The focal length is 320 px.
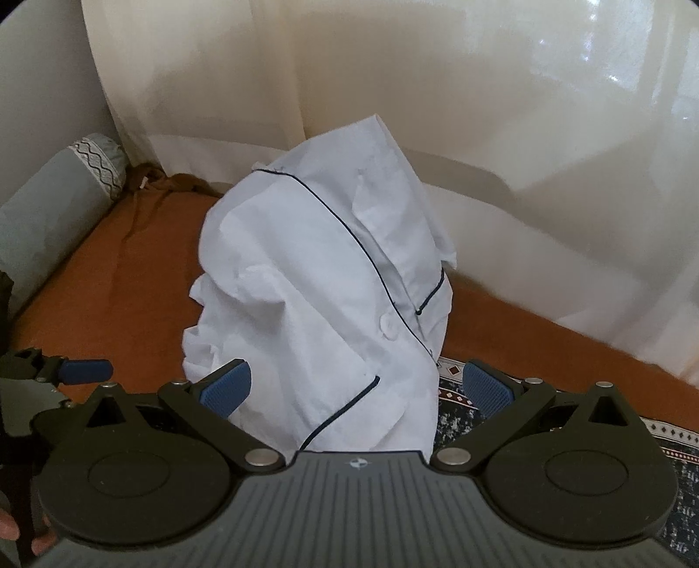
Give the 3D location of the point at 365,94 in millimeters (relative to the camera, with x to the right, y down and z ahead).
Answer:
(11, -181, 272)

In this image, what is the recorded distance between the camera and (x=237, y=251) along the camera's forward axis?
232mm

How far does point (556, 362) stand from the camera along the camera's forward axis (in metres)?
0.30

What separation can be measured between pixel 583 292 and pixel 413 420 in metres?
0.25

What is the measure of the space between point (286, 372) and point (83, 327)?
0.33 m

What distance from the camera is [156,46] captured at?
0.30m

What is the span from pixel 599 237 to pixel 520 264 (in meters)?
0.10

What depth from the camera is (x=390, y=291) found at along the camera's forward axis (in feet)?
0.80

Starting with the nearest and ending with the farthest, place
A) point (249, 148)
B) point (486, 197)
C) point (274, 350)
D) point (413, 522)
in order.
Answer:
point (413, 522) < point (274, 350) < point (486, 197) < point (249, 148)

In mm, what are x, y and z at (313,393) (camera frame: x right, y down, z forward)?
(-23, 61, 179)

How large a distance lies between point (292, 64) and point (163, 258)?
0.958 ft

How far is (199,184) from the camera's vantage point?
48.7cm

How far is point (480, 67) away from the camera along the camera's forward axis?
0.21m

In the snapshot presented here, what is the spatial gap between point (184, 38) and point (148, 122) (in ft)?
0.68

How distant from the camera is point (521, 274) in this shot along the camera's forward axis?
328 millimetres

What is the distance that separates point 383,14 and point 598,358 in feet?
1.39

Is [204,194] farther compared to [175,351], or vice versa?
[204,194]

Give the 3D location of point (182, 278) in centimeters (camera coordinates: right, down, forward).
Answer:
(-20.9, -0.9, 36.2)

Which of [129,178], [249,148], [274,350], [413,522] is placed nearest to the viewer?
[413,522]

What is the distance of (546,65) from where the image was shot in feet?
0.58

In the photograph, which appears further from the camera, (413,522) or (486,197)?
(486,197)

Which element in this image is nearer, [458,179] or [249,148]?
[458,179]

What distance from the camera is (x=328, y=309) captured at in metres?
0.21
